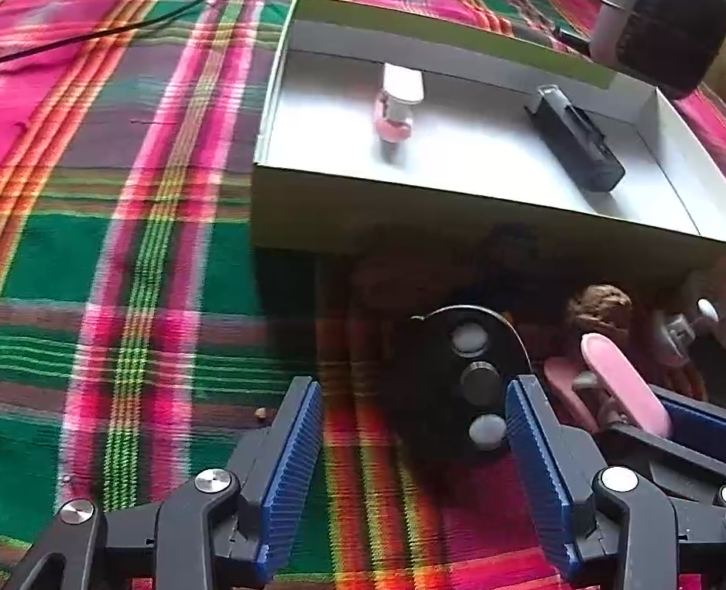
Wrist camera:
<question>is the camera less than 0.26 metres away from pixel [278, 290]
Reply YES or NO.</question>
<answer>YES.</answer>
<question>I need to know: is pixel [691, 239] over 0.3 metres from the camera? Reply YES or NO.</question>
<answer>NO.</answer>
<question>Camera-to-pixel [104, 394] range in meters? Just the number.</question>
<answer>0.122</answer>
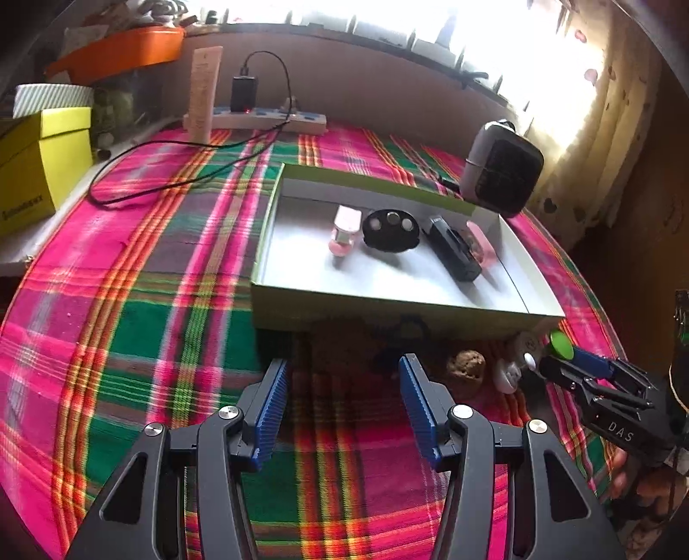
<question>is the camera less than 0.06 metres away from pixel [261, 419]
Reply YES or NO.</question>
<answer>NO.</answer>
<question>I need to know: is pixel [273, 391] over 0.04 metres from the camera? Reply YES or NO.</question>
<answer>YES.</answer>
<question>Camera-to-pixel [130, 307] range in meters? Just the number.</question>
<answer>0.126</answer>
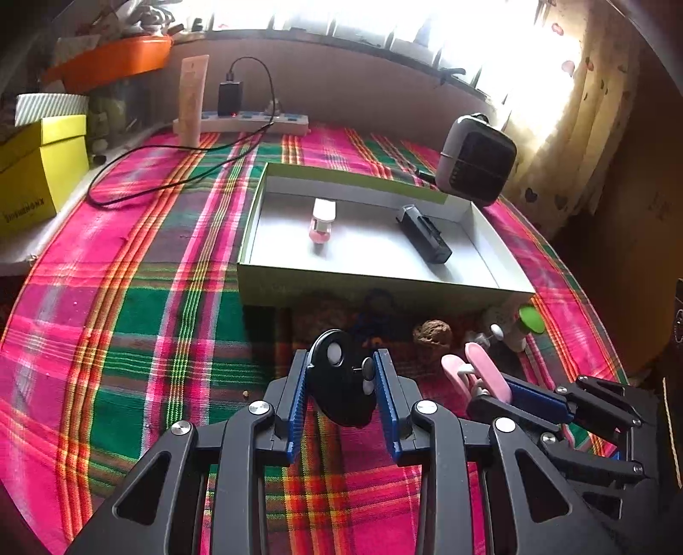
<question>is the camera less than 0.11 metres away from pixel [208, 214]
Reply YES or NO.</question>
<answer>NO.</answer>
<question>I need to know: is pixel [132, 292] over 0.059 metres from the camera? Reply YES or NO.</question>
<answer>YES.</answer>
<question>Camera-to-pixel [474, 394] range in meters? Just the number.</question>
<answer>0.118</answer>
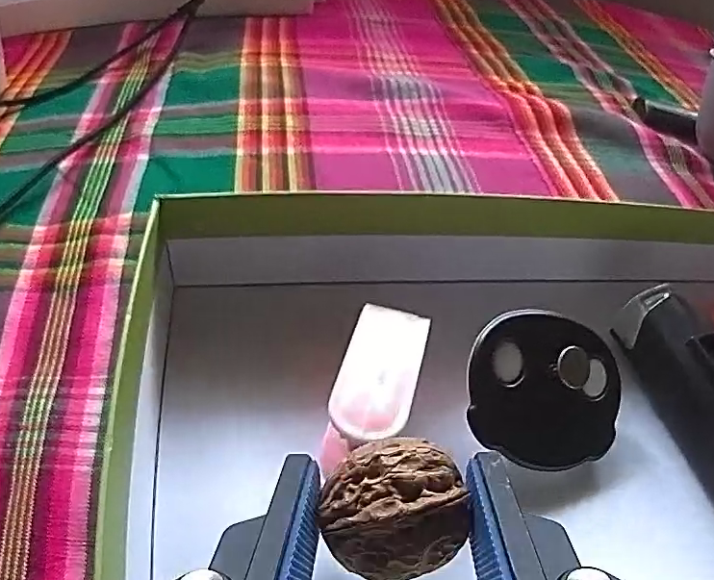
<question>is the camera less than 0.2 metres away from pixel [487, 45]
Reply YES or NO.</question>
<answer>NO.</answer>
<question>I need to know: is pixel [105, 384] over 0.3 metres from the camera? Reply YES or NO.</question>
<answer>NO.</answer>
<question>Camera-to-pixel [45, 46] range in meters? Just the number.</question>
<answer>0.306</answer>
